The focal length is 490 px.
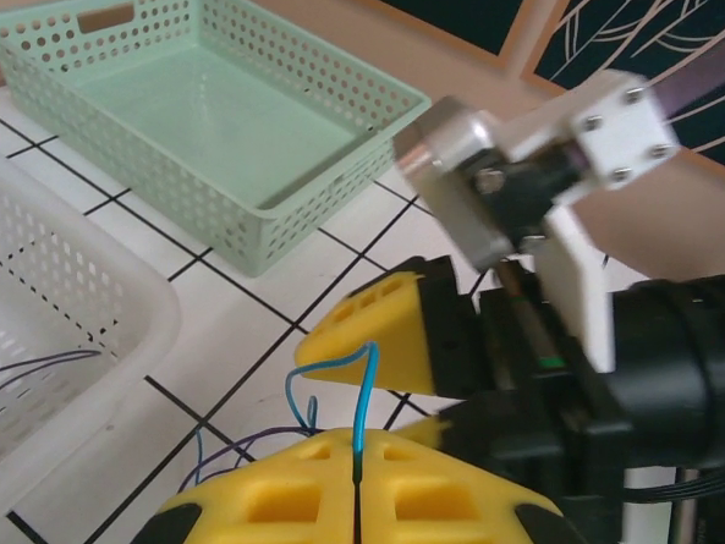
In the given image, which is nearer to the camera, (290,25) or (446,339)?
(446,339)

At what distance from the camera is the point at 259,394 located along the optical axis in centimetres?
33.1

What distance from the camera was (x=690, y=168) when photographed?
489mm

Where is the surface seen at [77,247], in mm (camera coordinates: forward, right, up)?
(259, -156, 13)

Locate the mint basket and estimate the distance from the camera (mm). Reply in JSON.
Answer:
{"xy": [208, 115], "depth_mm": 517}

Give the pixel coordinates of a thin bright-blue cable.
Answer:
(366,389)

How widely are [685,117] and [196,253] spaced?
18.58 inches

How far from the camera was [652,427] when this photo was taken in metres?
0.14

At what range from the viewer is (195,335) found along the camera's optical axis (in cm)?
34.8

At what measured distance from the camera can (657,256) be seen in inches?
21.77

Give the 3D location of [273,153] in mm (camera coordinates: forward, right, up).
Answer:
(501, -93, 123)

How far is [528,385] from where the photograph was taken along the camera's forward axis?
123 mm

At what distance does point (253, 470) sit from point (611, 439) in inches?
3.25

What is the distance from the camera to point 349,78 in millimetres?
521

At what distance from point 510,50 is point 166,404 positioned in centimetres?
47.6

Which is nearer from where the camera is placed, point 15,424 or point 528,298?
point 528,298

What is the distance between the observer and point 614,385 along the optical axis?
137 mm

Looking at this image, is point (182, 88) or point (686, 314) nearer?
point (686, 314)

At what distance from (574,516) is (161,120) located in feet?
1.65
